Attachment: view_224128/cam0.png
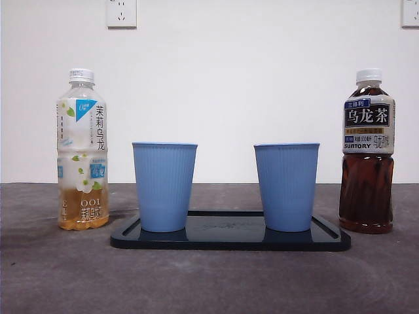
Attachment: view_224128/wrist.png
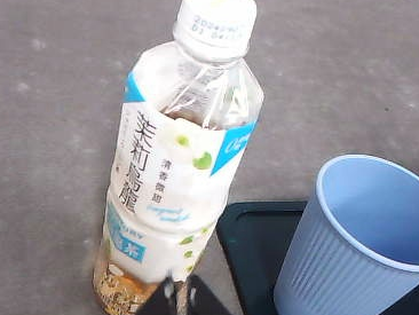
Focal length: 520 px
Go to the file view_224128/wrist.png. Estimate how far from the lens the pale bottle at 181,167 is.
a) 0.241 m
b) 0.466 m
a
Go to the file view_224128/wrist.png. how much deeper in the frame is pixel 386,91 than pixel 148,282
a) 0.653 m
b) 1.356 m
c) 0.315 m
c
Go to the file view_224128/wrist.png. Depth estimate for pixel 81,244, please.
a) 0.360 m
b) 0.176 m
a
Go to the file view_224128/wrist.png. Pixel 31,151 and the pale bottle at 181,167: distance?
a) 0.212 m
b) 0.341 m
a
